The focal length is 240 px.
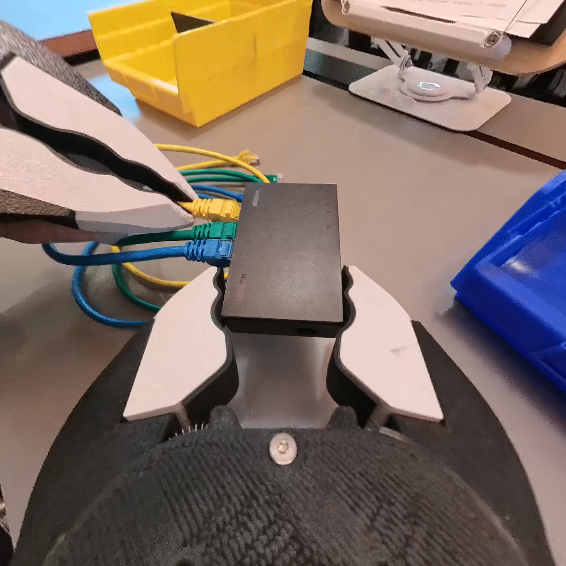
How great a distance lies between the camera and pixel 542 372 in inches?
6.31

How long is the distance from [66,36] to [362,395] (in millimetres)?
856

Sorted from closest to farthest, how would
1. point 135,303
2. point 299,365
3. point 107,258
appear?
point 107,258, point 299,365, point 135,303

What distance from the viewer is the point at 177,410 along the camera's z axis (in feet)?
0.20

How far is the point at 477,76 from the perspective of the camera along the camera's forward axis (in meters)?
0.34

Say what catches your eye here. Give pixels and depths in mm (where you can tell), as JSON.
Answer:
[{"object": "white stand", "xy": [429, 95], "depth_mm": 385}, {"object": "yellow bin", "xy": [208, 61], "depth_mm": 319}, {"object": "yellow cord", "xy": [187, 205]}, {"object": "switch", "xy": [284, 260], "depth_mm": 114}]

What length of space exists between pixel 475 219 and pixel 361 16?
29.7cm

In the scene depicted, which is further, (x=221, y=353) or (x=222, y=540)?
(x=221, y=353)

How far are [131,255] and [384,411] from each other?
0.14 meters

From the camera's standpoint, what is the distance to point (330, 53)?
0.53 m

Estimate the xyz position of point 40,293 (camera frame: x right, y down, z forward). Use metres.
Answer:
(-0.223, 0.010, 0.218)

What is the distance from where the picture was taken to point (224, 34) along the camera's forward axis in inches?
12.35

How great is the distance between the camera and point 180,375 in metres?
0.07

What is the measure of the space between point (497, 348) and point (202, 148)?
401mm

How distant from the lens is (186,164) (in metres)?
0.32

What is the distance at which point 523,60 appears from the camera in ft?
0.79

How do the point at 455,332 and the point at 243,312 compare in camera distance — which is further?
the point at 455,332

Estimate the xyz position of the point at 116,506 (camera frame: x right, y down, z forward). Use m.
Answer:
(-0.030, 0.040, 0.042)
